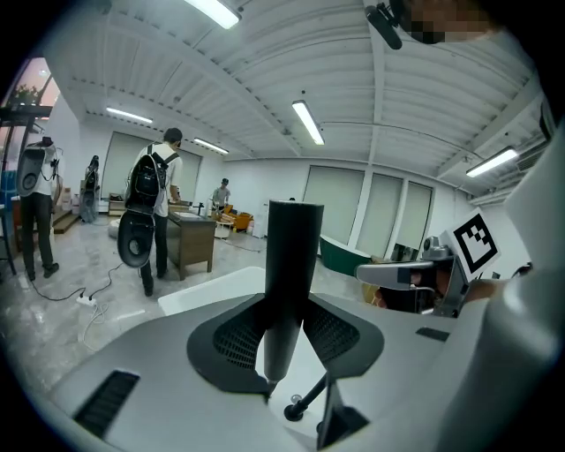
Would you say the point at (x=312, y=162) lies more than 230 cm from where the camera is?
yes
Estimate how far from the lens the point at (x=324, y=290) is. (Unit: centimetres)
That's 203 cm.
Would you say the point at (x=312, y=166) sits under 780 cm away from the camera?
yes
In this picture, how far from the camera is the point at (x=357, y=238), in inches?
The depth is 124 in.
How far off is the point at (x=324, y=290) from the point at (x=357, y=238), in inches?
72 in
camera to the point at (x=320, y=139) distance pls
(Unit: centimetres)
I'd say 224 cm.
